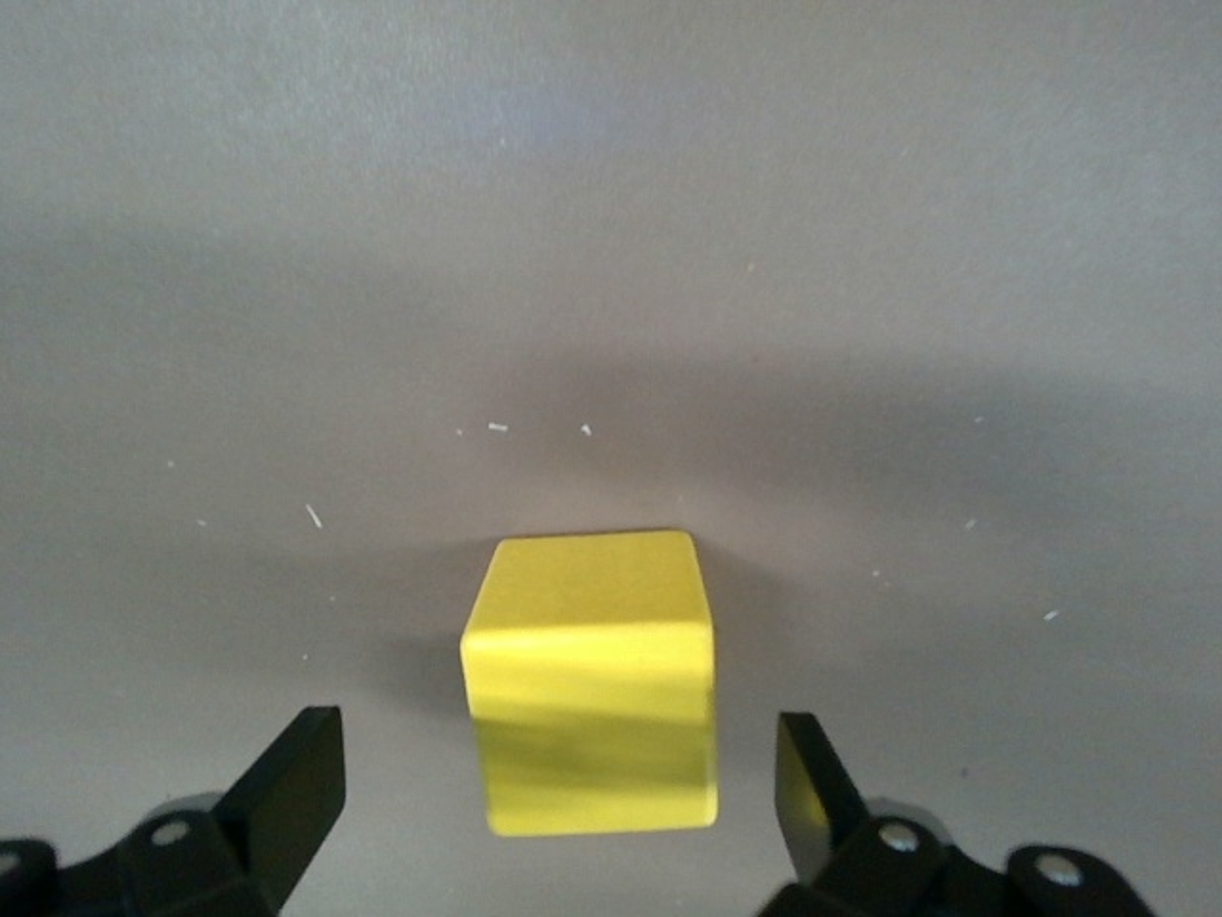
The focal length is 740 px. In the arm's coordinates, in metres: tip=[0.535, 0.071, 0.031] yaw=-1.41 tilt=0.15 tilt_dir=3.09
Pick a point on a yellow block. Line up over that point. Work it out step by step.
Yellow block: pixel (594, 698)
Going straight down, the gripper lands at: (567, 730)
Error right in the image ≈ 0.007 m
Error up in the image ≈ 0.018 m
Image right, in the arm's axes = (cos(yaw), sin(yaw)) = (cos(-1.41), sin(-1.41)) = (0.160, -0.987)
Image up, in the arm's axes = (-sin(yaw), cos(yaw)) = (0.987, 0.160)
Move = error right · image right + error up · image up = 0.007 · (0.160, -0.987) + 0.018 · (0.987, 0.160) = (0.019, -0.004) m
Target = tip + move = (0.535, 0.071) + (0.019, -0.004) = (0.554, 0.067) m
Distance to move = √(0.019² + (-0.004)²) = 0.019 m
Lined up before moving (within 0.02 m)? 0.019 < 0.02, so yes
